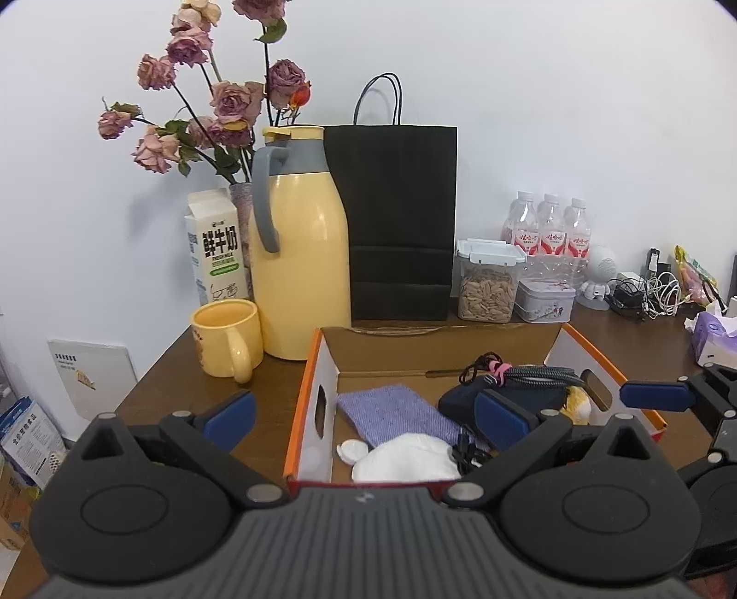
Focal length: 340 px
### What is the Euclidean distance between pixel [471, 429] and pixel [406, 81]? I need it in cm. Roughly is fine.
About 59 cm

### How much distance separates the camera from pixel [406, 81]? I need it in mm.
About 542 mm

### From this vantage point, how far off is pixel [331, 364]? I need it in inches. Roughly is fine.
About 16 in

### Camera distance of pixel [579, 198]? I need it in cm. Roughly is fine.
About 61 cm

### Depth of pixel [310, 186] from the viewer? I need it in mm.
About 406 mm

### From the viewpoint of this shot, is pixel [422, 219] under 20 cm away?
Nope

